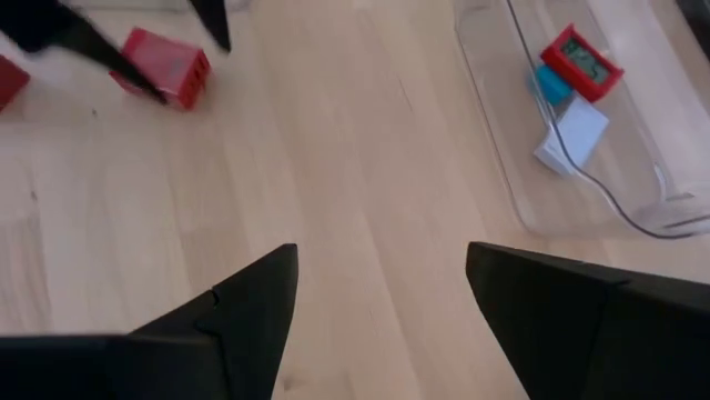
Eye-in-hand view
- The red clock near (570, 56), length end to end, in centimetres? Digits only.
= 6.1
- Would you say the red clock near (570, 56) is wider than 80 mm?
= No.
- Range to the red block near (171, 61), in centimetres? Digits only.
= 27.5
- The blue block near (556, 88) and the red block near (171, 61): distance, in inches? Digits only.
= 12.7
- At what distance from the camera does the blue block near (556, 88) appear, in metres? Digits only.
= 0.316
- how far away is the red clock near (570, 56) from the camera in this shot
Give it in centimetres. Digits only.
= 30.5
